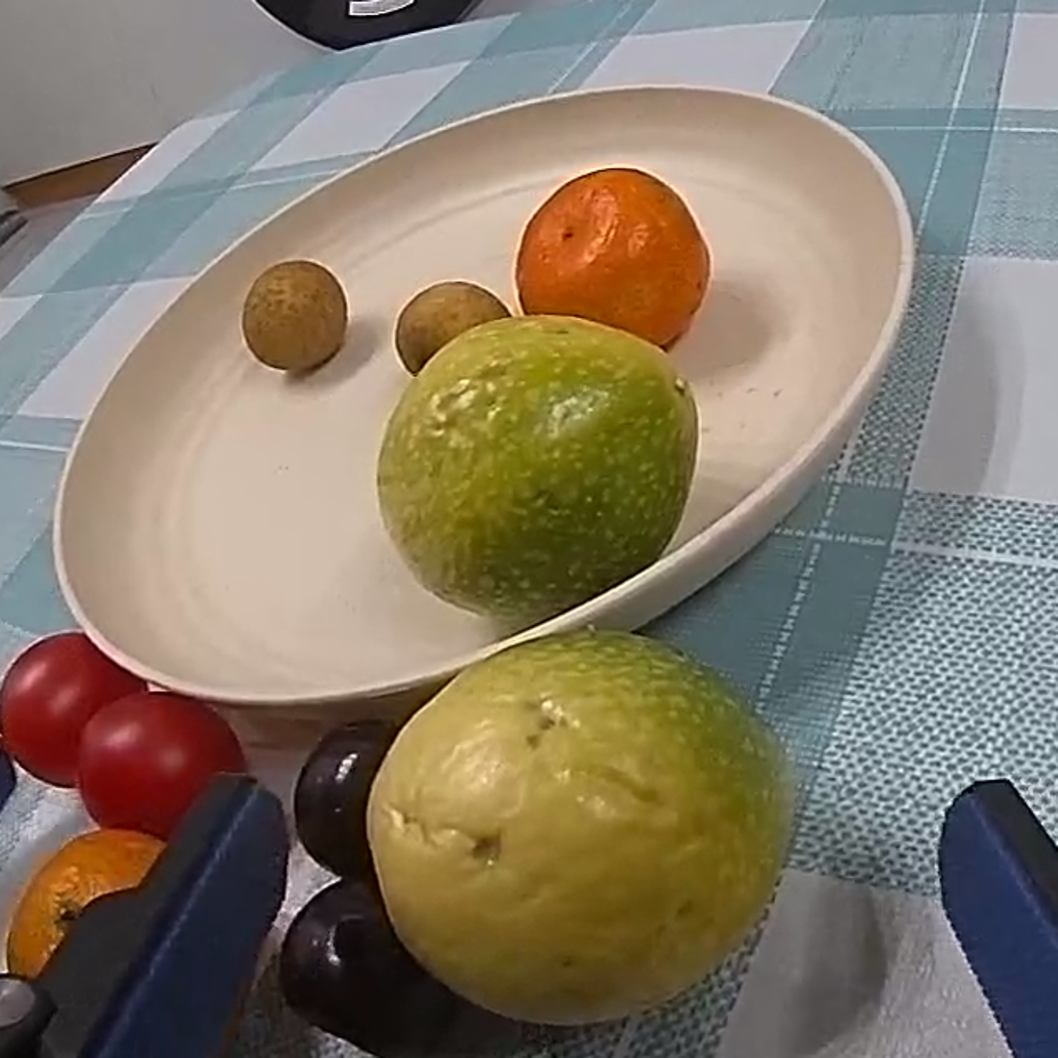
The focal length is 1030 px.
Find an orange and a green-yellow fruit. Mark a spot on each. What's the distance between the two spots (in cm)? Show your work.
Orange: at (612, 245), depth ≈ 19.4 cm
Green-yellow fruit: at (583, 817), depth ≈ 10.2 cm
Difference across the image ≈ 8.6 cm
Depth difference = 19.4 - 10.2 = 9.2 cm
Straight-line distance = √(difference across the image² + depth difference²) = √(8.6² + 9.2²) = 12.6 cm
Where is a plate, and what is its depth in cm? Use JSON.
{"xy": [224, 553], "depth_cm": 21.7}
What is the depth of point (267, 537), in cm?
21.6
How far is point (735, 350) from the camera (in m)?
0.209
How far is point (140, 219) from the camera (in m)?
0.409
